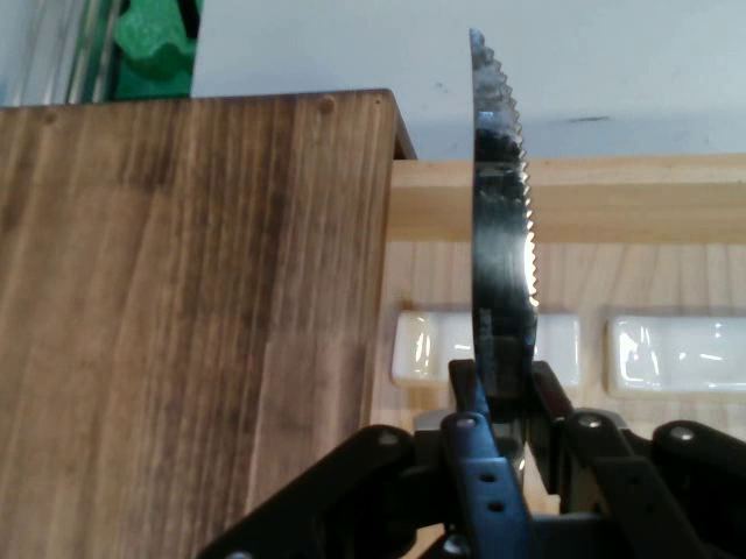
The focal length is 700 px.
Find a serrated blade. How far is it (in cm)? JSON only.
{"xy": [504, 284], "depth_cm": 16.7}
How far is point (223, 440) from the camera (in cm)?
32.4
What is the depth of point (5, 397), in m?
0.36
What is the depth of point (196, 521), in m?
0.32
